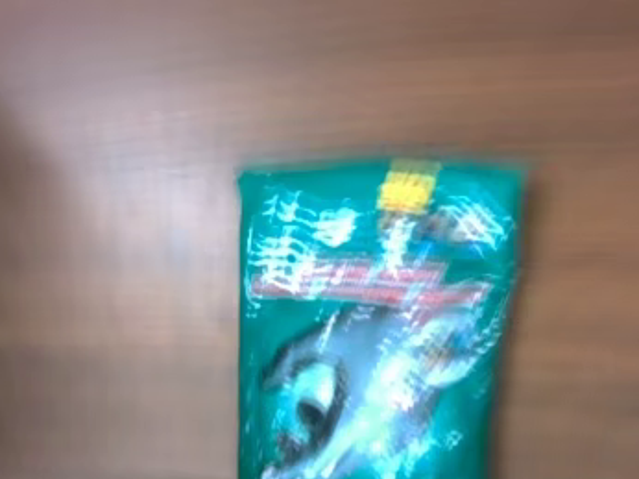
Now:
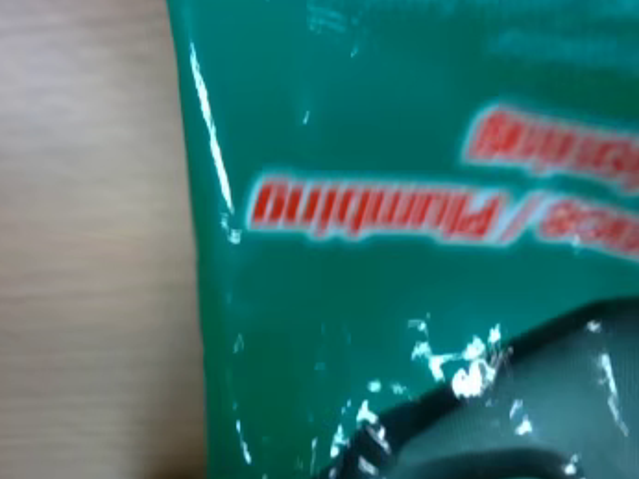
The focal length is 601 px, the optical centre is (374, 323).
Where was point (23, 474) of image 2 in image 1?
[217, 413]
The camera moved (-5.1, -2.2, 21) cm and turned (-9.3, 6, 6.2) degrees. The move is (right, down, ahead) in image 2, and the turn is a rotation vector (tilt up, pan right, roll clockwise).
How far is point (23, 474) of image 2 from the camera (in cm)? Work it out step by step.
In image 1: (217, 413)
Lens distortion: small
Without the rotation = (217, 413) rotated by (9.3, -6, -6.2) degrees = (156, 336)
Shift in y = 336 - 474 = -138 px
Pixels from centre = 336 - 323 = 13 px
Depth = (focal length * move down - pixels from centre * move ahead) / shift = (601 * (-2.2) - 13 * 21) / (-138) = (-1322.2 - 273) / (-138) = -1595.2 / (-138) = 11.6 cm
